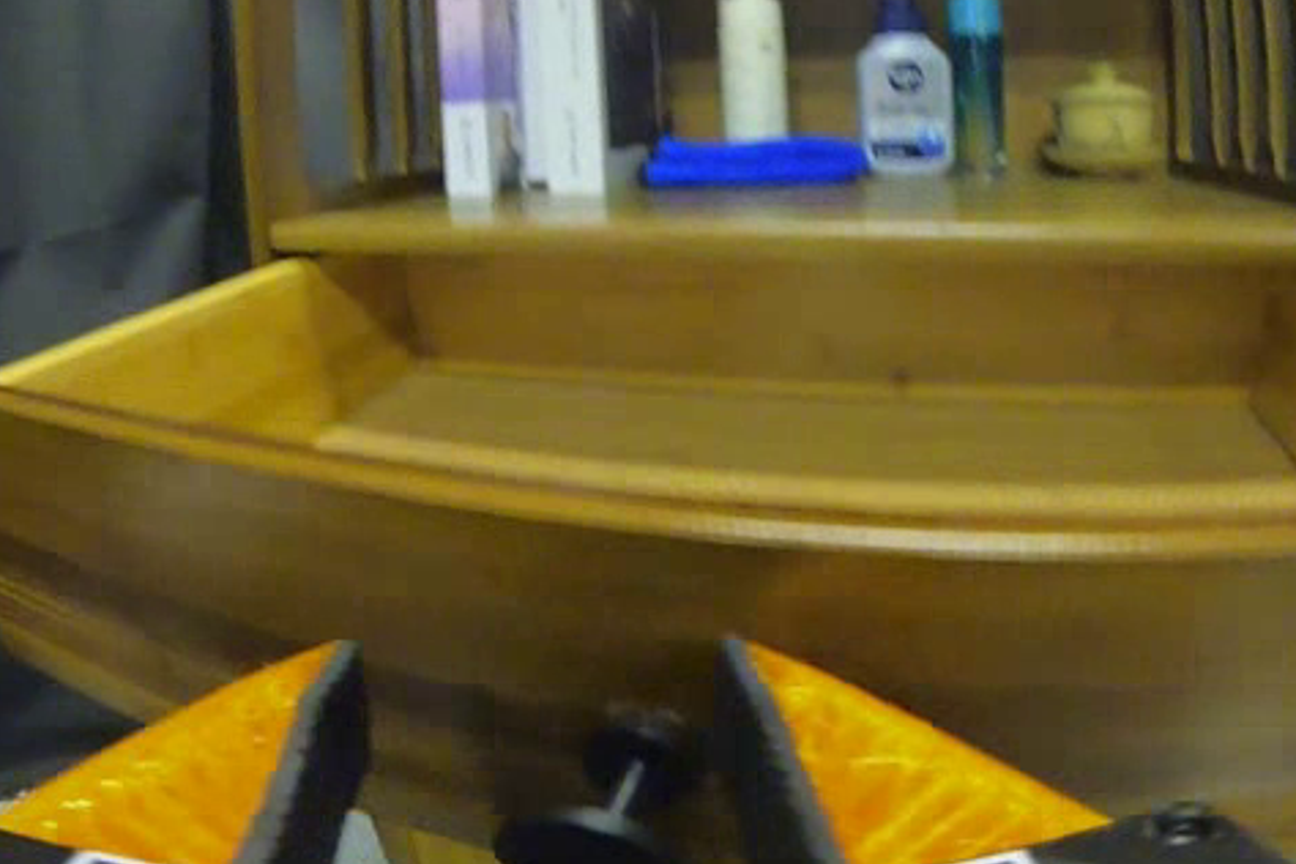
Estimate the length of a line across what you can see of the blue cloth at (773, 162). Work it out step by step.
True span ≈ 13.9 cm
Opposite edges: (640, 165), (865, 160)
Span in pixels = √((865 - 640)² + (165 - 160)²) = 225 px
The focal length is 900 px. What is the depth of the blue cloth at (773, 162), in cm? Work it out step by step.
Distance = focal length × true span / span in pixels = 900 × 13.9 / 225 = 55.6 cm
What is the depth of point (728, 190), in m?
0.507
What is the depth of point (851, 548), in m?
0.131
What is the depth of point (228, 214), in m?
0.966
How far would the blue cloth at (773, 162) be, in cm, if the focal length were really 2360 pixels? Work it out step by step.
Distance = focal length × true span / span in pixels = 2360 × 13.9 / 225 = 145.8 cm
